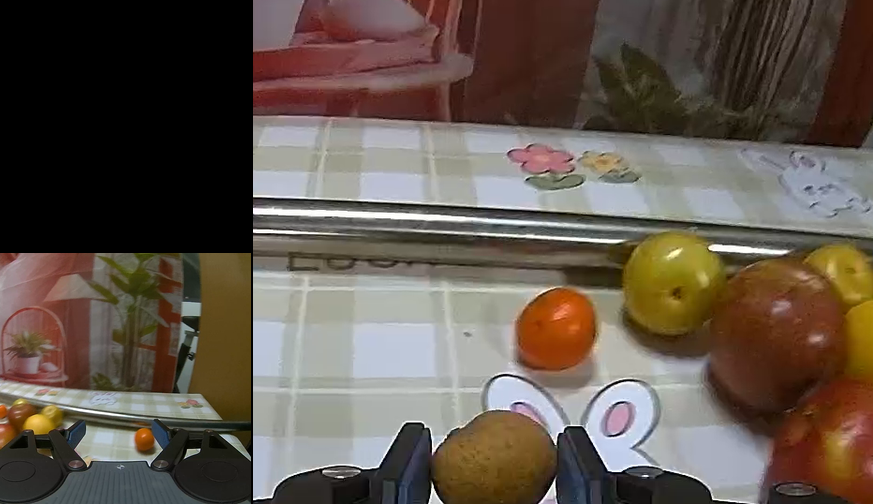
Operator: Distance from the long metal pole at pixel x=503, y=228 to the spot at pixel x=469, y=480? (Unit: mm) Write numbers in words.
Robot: Two hundred six millimetres
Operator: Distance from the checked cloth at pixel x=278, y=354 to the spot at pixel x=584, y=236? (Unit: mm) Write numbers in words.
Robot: One hundred fifty-four millimetres
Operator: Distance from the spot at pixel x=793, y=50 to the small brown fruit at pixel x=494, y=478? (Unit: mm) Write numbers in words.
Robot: Six hundred eighty-five millimetres
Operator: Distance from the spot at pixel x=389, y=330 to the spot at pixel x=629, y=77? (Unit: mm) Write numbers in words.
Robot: Four hundred sixty-eight millimetres
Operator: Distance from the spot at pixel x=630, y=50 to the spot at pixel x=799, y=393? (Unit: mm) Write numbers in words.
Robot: Four hundred seventy-three millimetres
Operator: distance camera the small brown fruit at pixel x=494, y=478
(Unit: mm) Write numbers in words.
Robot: One hundred thirty-nine millimetres
